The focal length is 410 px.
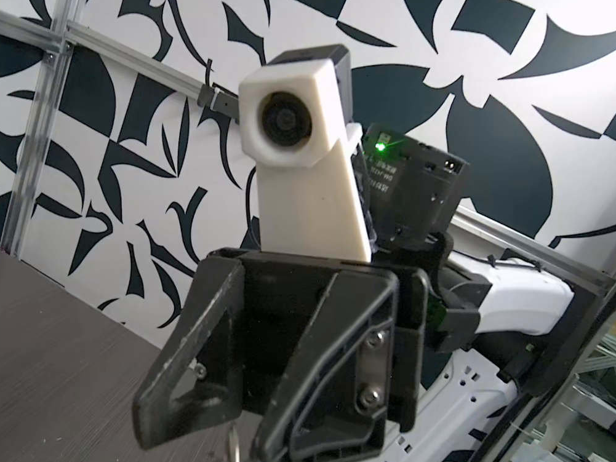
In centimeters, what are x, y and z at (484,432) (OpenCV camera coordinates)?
(30.3, 33.8, 78.9)

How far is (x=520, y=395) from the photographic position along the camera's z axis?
0.473m

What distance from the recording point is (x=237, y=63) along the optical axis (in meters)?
0.734

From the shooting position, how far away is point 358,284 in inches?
6.33

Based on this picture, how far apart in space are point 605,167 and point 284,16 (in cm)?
53.7

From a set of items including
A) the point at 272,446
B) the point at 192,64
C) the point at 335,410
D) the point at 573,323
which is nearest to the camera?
the point at 272,446

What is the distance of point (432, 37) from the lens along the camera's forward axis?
2.307 feet

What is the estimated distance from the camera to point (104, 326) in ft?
2.375

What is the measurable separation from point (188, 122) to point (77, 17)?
11.37 inches

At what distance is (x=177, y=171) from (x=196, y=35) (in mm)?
227

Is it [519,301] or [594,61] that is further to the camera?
[594,61]

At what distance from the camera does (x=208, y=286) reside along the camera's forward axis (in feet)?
0.524

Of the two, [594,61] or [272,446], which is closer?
[272,446]

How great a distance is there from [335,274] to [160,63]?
694mm

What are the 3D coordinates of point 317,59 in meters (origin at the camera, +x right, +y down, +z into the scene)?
(0.002, -0.058, 0.158)

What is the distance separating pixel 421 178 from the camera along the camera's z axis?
0.791 feet

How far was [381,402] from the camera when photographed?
162mm

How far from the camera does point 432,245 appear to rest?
0.266 metres

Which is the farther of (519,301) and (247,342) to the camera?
(519,301)

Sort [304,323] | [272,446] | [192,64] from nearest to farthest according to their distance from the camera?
[272,446], [304,323], [192,64]

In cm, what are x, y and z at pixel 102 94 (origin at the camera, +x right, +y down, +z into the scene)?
(-40.5, -25.2, 76.3)

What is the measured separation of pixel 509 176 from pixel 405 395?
0.618 m

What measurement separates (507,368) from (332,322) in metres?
0.386
